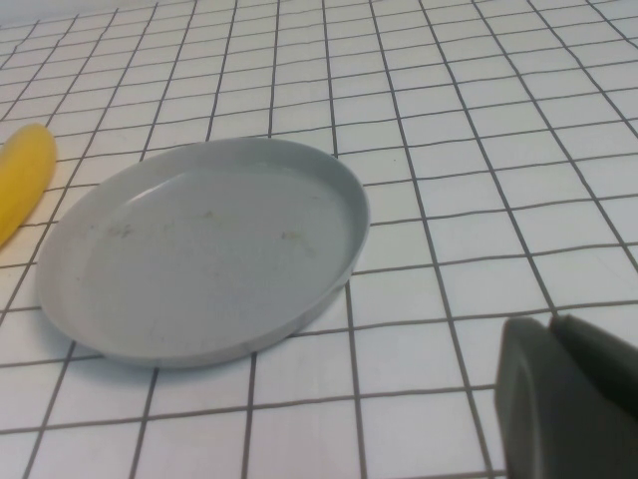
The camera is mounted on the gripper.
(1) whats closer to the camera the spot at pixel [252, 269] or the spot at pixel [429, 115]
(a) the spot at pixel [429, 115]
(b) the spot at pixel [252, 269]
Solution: (b) the spot at pixel [252, 269]
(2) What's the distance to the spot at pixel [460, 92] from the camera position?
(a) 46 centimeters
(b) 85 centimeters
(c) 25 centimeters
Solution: (a) 46 centimeters
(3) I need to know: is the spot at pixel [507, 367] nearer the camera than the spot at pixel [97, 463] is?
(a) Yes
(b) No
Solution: (a) Yes
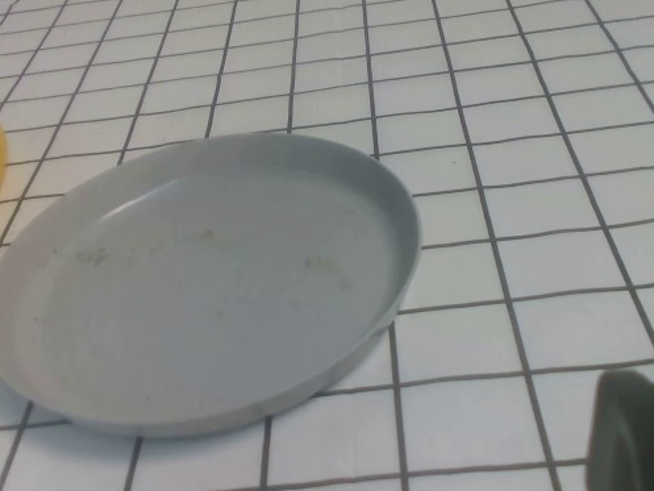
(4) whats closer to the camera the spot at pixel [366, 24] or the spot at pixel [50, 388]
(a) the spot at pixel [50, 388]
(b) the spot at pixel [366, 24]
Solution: (a) the spot at pixel [50, 388]
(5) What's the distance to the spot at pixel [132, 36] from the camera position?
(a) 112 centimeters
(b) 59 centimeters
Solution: (b) 59 centimeters
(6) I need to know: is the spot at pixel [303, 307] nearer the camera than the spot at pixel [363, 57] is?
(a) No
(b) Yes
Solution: (b) Yes
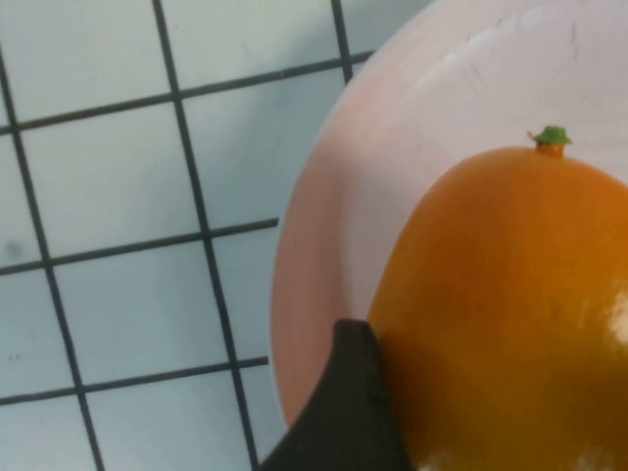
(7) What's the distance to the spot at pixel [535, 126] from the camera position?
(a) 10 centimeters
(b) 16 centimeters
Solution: (b) 16 centimeters
